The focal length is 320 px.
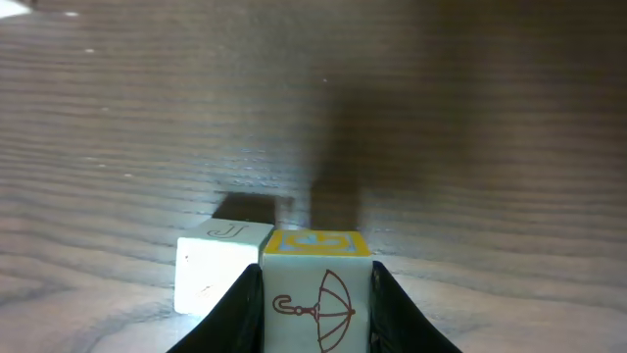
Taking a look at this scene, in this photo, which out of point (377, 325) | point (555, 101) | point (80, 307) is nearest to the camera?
point (377, 325)

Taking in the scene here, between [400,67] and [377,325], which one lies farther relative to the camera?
[400,67]

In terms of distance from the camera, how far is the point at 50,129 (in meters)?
0.146

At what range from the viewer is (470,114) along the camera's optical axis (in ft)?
0.427

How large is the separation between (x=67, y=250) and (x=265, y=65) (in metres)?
0.130

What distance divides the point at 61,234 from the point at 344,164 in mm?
139

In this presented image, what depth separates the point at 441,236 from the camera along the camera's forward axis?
13.6 cm

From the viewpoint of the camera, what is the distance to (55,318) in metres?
0.155

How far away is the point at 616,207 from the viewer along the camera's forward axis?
12.9cm

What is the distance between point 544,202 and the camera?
13.1 centimetres

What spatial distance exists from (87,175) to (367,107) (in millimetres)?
132

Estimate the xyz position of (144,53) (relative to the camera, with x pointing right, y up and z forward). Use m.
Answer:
(-0.073, 0.054, 0.140)

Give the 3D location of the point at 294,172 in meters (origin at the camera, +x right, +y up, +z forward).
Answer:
(-0.007, 0.001, 0.139)

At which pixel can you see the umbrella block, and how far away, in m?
(315, 293), 0.083 m

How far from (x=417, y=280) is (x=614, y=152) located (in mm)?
94

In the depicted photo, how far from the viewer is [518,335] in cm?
13.6

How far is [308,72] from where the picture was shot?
5.28 inches

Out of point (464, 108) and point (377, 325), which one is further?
point (464, 108)
